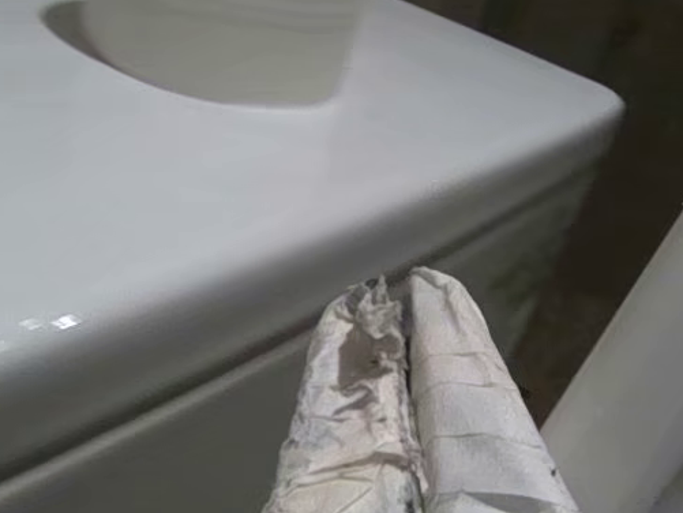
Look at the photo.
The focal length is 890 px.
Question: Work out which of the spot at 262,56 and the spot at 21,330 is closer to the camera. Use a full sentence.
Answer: Looking at the spot at 262,56 and the spot at 21,330, the camera sits closer to the spot at 21,330.

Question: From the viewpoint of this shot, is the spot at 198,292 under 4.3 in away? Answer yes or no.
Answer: no

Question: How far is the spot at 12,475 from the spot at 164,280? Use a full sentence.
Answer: In the real scene, the spot at 12,475 and the spot at 164,280 are separated by 2.1 in, point to point.

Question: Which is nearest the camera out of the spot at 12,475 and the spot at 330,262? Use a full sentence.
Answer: The nearer to the camera, of the spot at 12,475 and the spot at 330,262, is the spot at 12,475.

